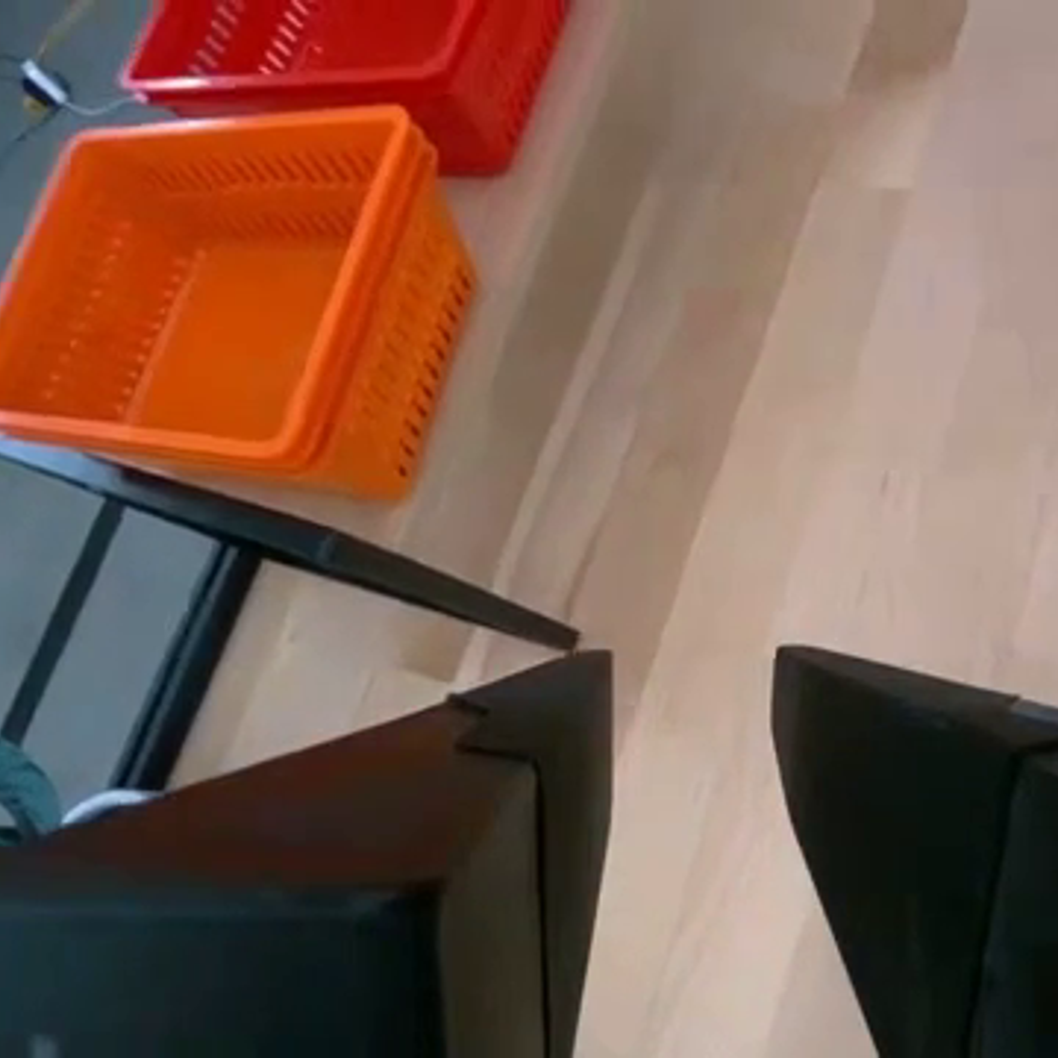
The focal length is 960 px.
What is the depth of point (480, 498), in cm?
48.7
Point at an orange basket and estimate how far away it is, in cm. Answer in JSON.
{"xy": [218, 336], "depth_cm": 34.6}
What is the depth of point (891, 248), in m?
0.461
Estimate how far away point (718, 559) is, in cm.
44.5
